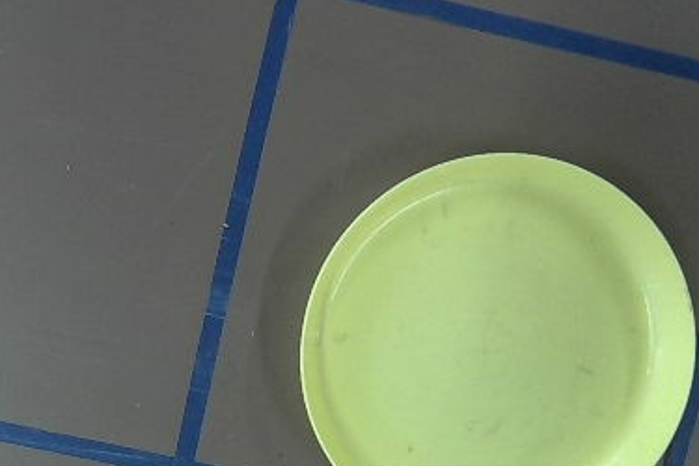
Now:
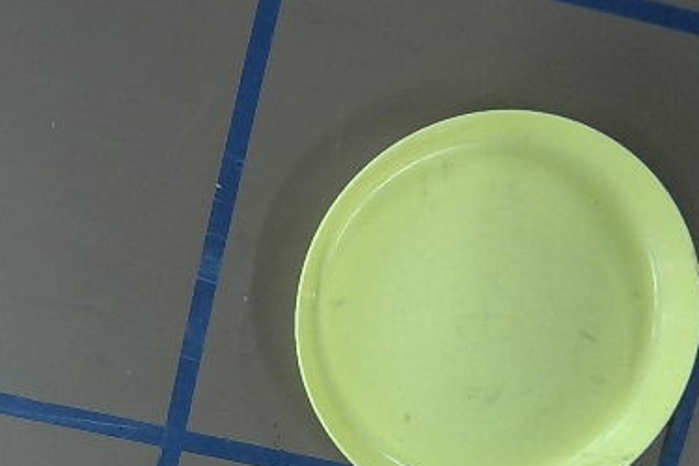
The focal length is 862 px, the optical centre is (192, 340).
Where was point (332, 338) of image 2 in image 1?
[336, 371]
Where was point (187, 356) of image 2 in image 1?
[195, 389]
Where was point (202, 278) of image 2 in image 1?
[210, 314]
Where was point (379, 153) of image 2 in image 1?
[380, 194]
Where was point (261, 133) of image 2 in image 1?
[267, 174]
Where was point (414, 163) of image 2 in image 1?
[415, 203]
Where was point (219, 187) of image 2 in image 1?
[226, 226]
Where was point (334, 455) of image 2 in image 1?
out of view
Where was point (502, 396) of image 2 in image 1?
[502, 428]
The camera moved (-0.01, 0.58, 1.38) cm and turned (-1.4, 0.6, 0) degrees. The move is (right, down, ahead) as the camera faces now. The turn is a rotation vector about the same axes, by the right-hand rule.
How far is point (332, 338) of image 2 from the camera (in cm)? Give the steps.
In image 1: (336, 371)
Lens distortion: small
Without the rotation = (336, 371) rotated by (1.4, -0.6, 0) degrees = (327, 350)
Disparity in y = 350 - 338 = 12 px
Pixels from centre = 350 - 340 = 10 px
Depth = (focal length × move down - pixels from centre × move ahead) / disparity = (862 × 0.58 - 10 × 1.38) / 12 = (499.96 - 13.8) / 12 = 486.16 / 12 = 40.5 cm
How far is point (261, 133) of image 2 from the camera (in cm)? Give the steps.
In image 1: (267, 174)
Lens distortion: small
Without the rotation = (267, 174) rotated by (1.4, -0.6, 0) degrees = (258, 152)
Disparity in y = 152 - 133 = 19 px
Pixels from centre = 152 - 340 = -188 px
Depth = (focal length × move down - pixels from centre × move ahead) / disparity = (862 × 0.58 - (-188) × 1.38) / 19 = (499.96 - (-259.44)) / 19 = 759.4 / 19 = 40.0 cm
